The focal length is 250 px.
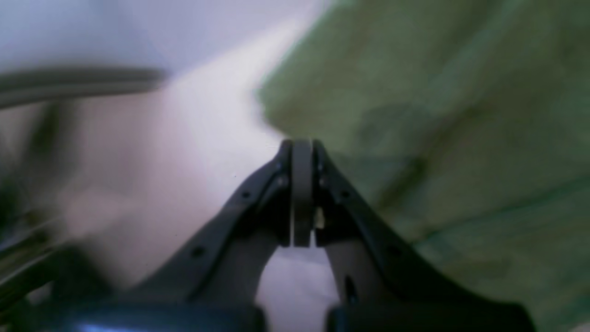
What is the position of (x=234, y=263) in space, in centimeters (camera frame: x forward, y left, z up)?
(6.9, 1.8, -2.6)

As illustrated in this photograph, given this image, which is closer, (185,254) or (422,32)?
(185,254)

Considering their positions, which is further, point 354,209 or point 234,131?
point 234,131

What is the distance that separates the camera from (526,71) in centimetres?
11.0

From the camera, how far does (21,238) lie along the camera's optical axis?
37.9cm

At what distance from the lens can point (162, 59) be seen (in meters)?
0.20

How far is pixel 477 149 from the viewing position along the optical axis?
0.421 feet

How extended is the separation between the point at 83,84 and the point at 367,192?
20.4 centimetres

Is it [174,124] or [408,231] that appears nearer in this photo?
[408,231]

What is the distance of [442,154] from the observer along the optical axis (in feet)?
0.45

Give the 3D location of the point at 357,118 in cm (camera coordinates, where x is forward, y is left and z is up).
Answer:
(14.9, -3.4, 3.0)

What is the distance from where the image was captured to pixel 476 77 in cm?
12.0

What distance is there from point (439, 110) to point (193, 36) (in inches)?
6.81

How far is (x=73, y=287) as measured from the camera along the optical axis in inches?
15.13

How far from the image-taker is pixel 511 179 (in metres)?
0.13

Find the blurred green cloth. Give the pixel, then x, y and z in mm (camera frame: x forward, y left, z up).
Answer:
(438,115), at (132, -73, 28)

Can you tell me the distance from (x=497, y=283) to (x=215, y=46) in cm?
23.7

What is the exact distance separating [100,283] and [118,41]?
369 millimetres
